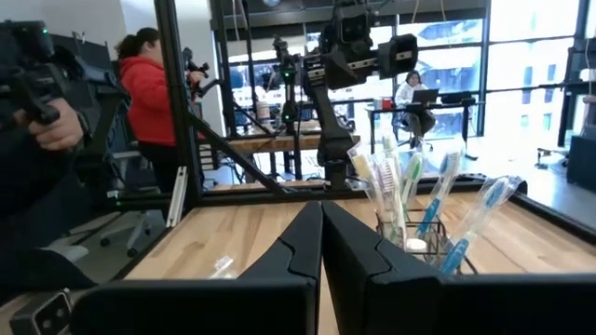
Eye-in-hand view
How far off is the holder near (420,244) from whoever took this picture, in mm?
Around 302 mm
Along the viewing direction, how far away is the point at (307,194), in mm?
Around 735 mm
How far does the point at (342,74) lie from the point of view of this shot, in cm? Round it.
Around 51 cm
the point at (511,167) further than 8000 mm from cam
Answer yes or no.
No
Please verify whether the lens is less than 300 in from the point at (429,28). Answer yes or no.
Yes
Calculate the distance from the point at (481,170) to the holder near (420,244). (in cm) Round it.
Around 352 cm
